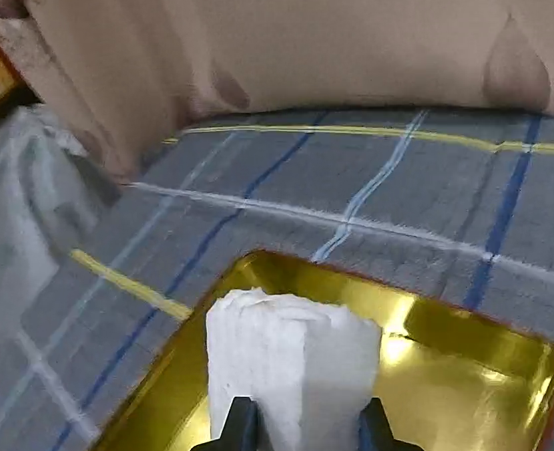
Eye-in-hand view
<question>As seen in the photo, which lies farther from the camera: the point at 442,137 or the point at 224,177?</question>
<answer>point at 224,177</answer>
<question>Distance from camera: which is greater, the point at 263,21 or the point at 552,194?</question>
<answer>point at 263,21</answer>
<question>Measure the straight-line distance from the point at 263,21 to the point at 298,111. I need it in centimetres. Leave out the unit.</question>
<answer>12.0</answer>
